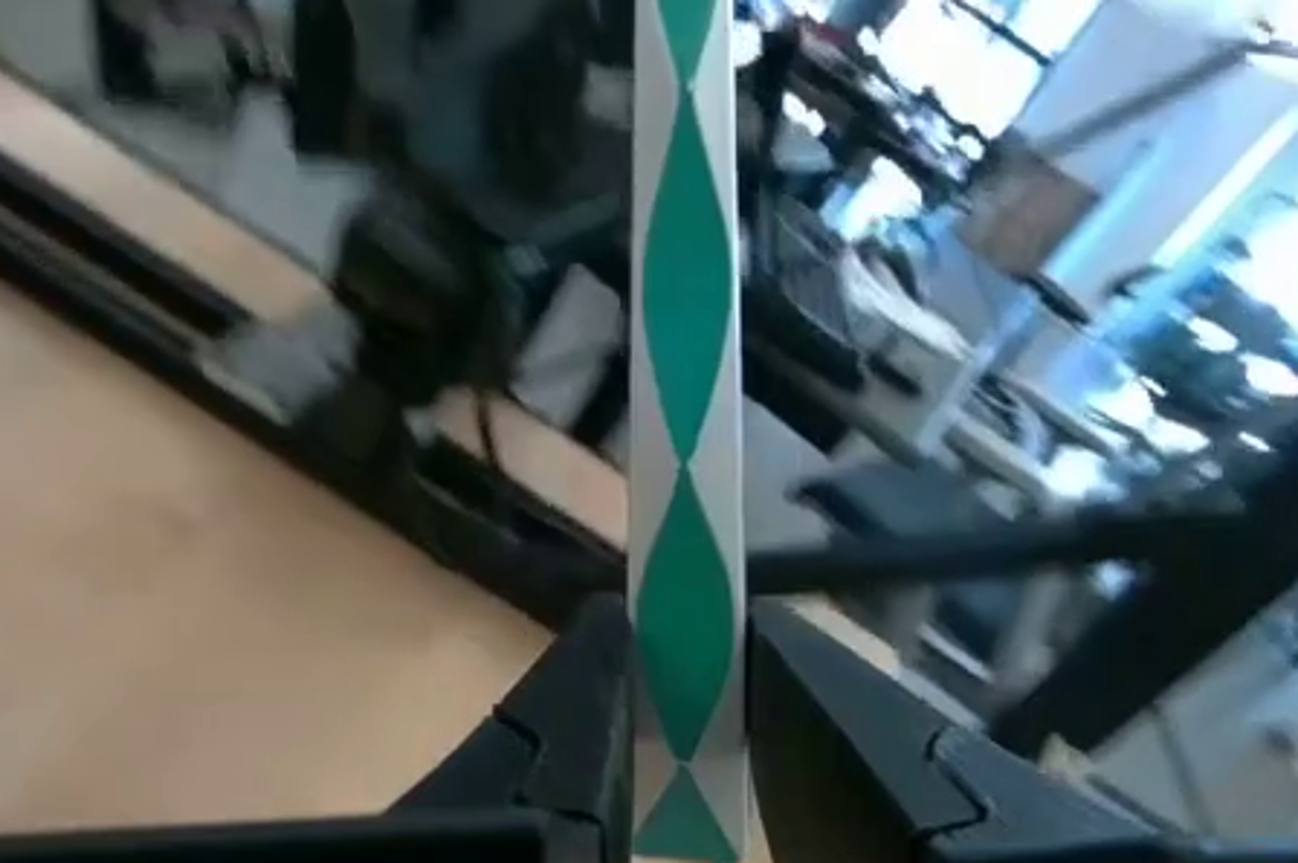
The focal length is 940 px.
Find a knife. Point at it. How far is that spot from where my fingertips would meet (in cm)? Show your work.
Where the fingertips would meet: pixel (690, 635), depth ≈ 11.0 cm
Knife: pixel (682, 375), depth ≈ 9.7 cm
Ahead = object depth - fingertip depth = 9.7 - 11.0 = -1.3 cm
Right of the fingertips ≈ -0.2 cm
Down from the fingertips ≈ -2.9 cm
Straight-line distance = √(ahead² + right² + down²) = √((-1.3)² + (-0.2)² + (-2.9)²) = 3.2 cm
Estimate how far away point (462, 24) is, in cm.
24.6
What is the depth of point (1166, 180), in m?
3.614
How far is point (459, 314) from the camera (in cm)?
42.7
